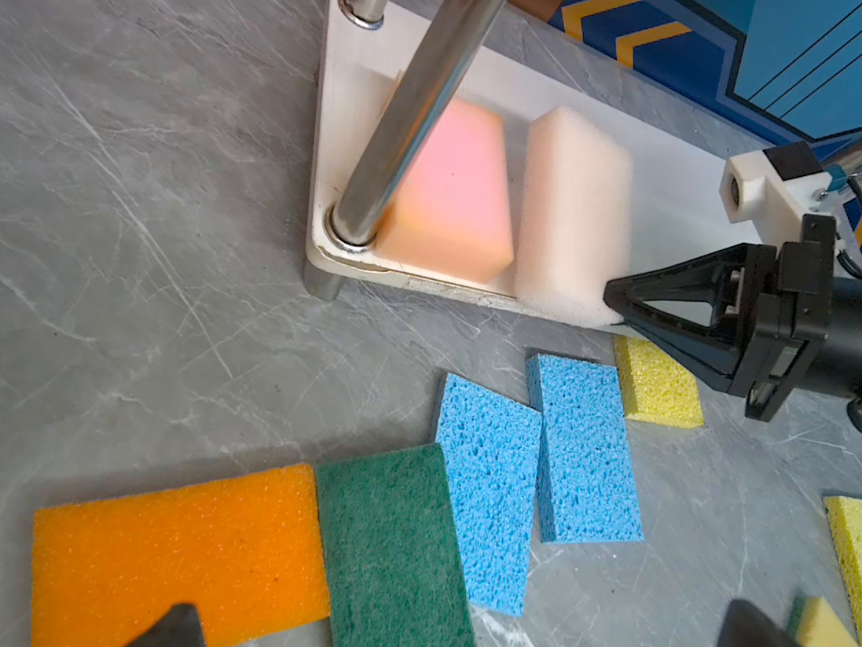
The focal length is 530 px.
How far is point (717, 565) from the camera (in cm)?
41.5
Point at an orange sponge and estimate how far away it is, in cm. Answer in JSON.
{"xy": [218, 544], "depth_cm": 24.3}
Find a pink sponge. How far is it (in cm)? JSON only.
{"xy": [444, 229], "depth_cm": 27.6}
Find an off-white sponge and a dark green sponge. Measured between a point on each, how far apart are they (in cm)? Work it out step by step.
Off-white sponge: at (574, 207), depth ≈ 30.7 cm
Dark green sponge: at (401, 629), depth ≈ 26.3 cm
Offset in the image plane ≈ 22.7 cm
Depth offset = 30.7 − 26.3 = 4.4 cm
Total distance = √(offset in the image plane² + depth offset²) = √(22.7² + 4.4²) = 23.1 cm
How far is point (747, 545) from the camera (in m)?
0.44
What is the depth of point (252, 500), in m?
0.26
